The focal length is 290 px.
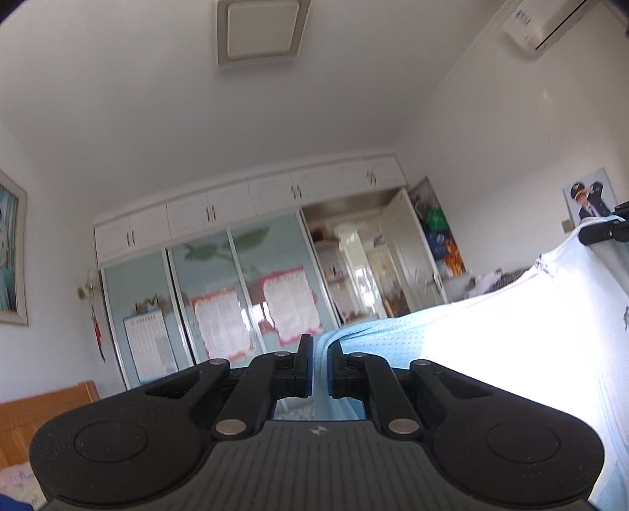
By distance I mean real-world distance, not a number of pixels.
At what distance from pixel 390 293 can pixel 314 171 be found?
68.18 inches

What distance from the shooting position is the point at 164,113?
1.658 meters

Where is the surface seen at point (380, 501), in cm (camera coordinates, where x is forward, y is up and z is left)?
(4.1, -4.3, -1.2)

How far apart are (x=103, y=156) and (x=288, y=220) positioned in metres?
1.827

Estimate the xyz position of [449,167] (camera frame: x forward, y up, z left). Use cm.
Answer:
(244.7, 96.4, -124.6)

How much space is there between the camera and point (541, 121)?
1402 millimetres

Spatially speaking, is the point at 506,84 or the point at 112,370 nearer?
the point at 506,84

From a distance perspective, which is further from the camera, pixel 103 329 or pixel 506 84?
pixel 103 329

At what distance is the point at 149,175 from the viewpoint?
87.61 inches

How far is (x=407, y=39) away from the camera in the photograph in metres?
1.578

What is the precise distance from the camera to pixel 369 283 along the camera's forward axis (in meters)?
3.474

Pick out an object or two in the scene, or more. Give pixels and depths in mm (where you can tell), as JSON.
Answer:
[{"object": "wooden headboard", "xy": [35, 413]}, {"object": "open door", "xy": [409, 256], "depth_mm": 3242}, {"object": "wardrobe", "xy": [220, 291], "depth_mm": 2567}]

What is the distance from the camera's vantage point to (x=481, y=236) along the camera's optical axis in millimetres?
2342

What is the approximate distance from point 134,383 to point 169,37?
2.739 m

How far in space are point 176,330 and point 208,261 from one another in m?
0.710

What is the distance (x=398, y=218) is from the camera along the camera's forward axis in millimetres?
3241

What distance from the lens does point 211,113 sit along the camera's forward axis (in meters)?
1.853

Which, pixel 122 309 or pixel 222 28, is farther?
pixel 122 309
